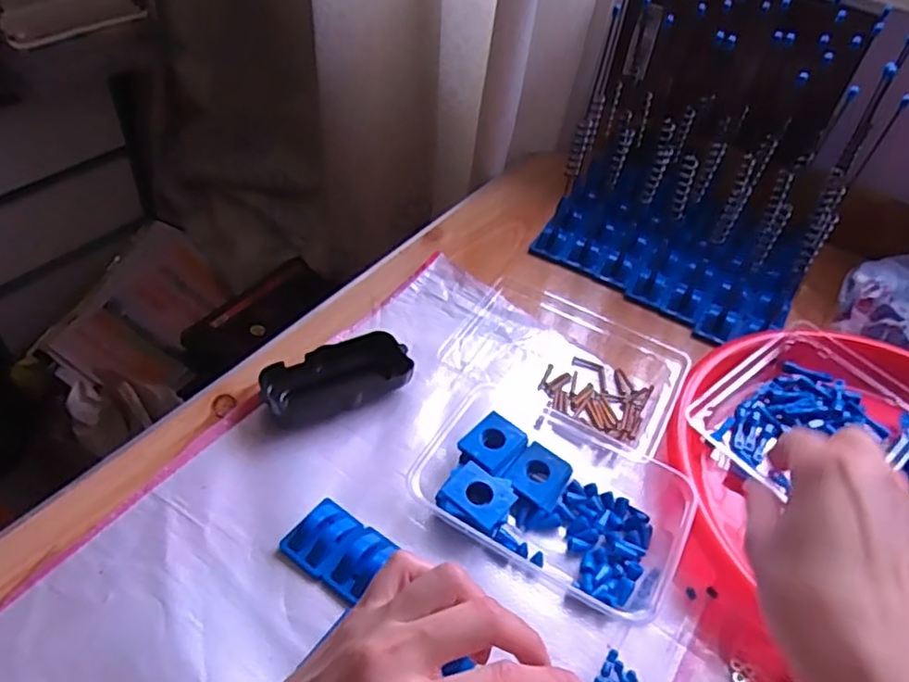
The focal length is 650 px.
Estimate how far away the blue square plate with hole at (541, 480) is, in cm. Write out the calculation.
Edge pixels: (514, 460), (562, 493)
Physical size ≈ 4.0 cm
Size in the image = √((562 − 514)² + (493 − 460)²) = 58 px
Distance from the camera = focal length × physical size ÷ size in the image = 650 × 4.0 ÷ 58 = 44.8 cm
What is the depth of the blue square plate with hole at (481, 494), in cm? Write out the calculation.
Edge pixels: (443, 484), (507, 521)
Physical size ≈ 4.8 cm
Size in the image = √((507 − 443)² + (521 − 484)²) = 74 px
Distance from the camera = focal length × physical size ÷ size in the image = 650 × 4.8 ÷ 74 = 42.2 cm
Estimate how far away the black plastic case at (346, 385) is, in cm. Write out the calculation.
Edge pixels: (264, 403), (407, 352)
Physical size ≈ 11.4 cm
Size in the image = √((407 − 264)² + (403 − 352)²) = 152 px
Distance from the camera = focal length × physical size ÷ size in the image = 650 × 11.4 ÷ 152 = 48.8 cm
